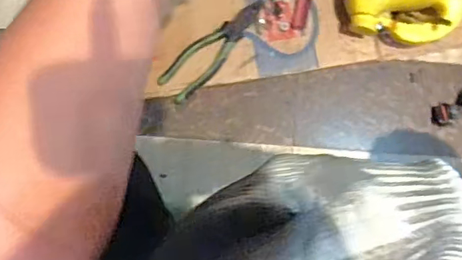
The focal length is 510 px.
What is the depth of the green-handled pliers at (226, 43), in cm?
78.2
